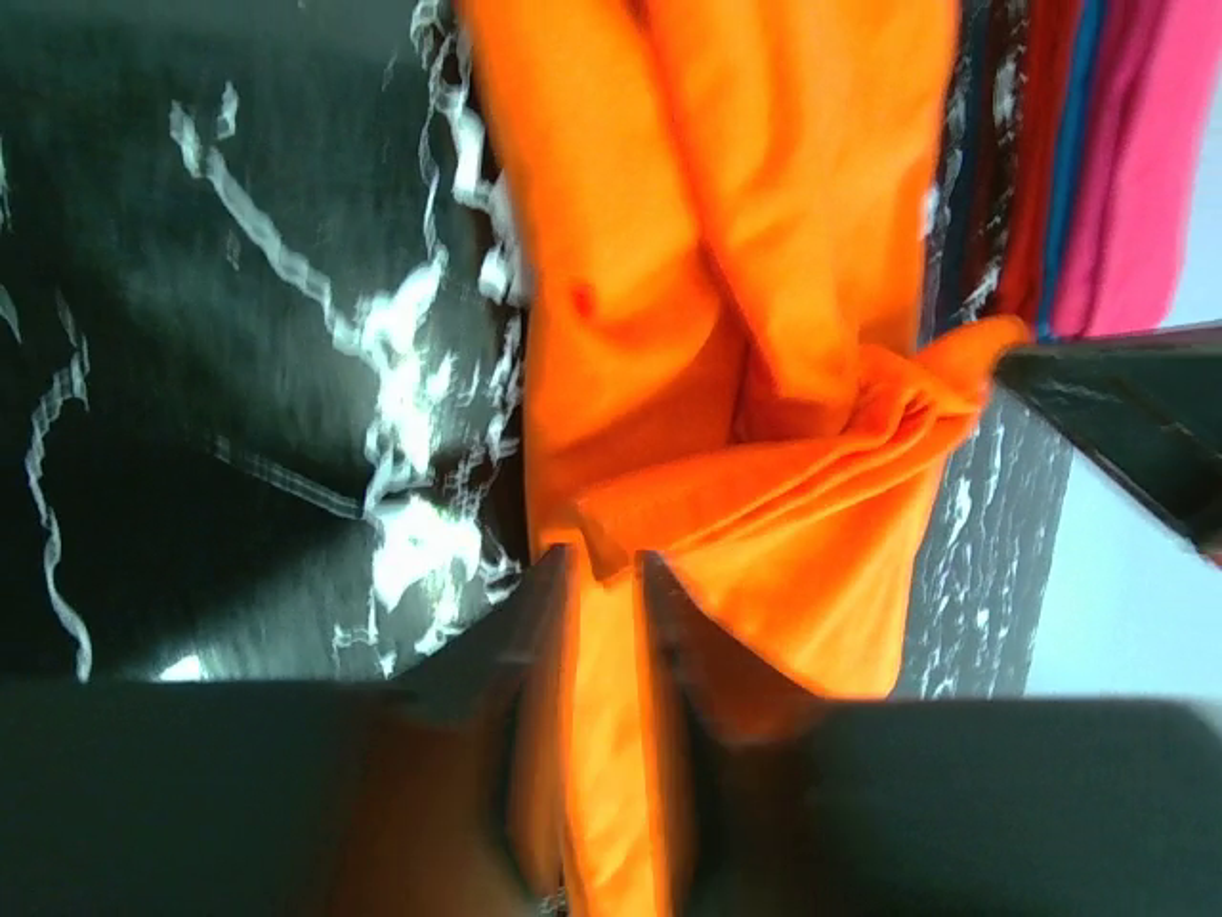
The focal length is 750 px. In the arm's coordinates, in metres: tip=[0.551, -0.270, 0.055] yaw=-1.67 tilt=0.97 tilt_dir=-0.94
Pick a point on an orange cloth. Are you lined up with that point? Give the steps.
Orange cloth: at (718, 161)
Going straight down, the gripper lands at: (490, 518)
Gap right in the picture ≈ 0.049 m
Gap up in the picture ≈ 0.080 m
Picture right, in the arm's axes = (cos(yaw), sin(yaw)) = (cos(-1.67), sin(-1.67)) = (-0.099, -0.995)
Picture up, in the arm's axes = (-sin(yaw), cos(yaw)) = (0.995, -0.099)
Move = gap right × picture right + gap up × picture up = 0.049 × (-0.099, -0.995) + 0.080 × (0.995, -0.099) = (0.075, -0.057) m
New position = tip + move = (0.551, -0.270) + (0.075, -0.057) = (0.626, -0.327) m
Length of the move = √(0.075² + (-0.057)²) = 0.094 m
Lined up (within 0.02 m)? 0.094 ≥ 0.02, so no
